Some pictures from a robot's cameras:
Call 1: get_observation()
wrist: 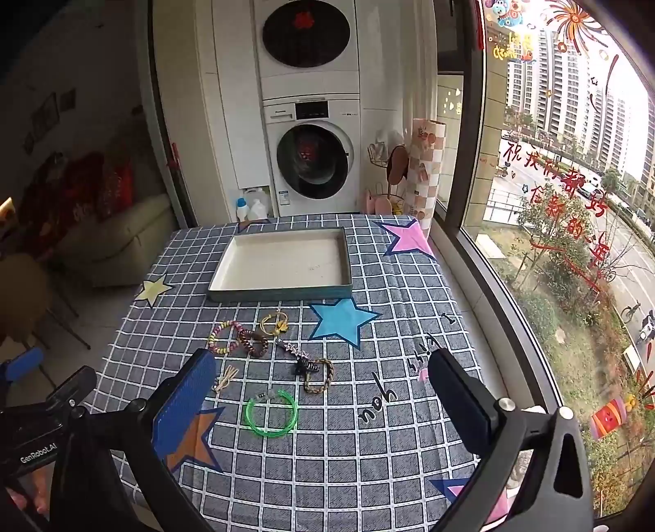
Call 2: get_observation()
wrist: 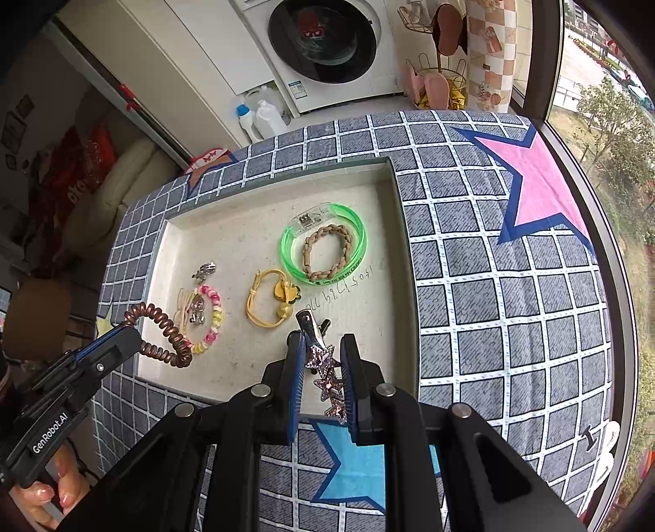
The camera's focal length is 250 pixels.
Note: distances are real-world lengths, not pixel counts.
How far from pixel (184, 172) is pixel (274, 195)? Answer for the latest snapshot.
Roughly 1364 mm
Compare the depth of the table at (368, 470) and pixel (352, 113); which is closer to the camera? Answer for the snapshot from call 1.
The table at (368, 470)
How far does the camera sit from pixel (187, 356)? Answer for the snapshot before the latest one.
Roughly 398 mm
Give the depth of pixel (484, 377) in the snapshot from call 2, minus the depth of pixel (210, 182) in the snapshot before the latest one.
-1111 mm
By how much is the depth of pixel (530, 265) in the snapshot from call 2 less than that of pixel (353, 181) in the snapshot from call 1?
1444 mm
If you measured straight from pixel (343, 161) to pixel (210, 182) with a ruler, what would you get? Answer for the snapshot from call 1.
Roughly 766 mm
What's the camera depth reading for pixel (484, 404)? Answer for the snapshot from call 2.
Roughly 143 mm
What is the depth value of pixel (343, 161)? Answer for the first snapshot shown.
Roughly 1300 mm
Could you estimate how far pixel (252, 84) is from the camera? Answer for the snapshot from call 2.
Roughly 982 mm
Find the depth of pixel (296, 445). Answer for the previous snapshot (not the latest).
Roughly 291 mm
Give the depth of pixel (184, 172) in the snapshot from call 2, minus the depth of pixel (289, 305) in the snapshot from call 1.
762 mm
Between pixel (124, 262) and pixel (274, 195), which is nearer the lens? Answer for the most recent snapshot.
Pixel (274, 195)
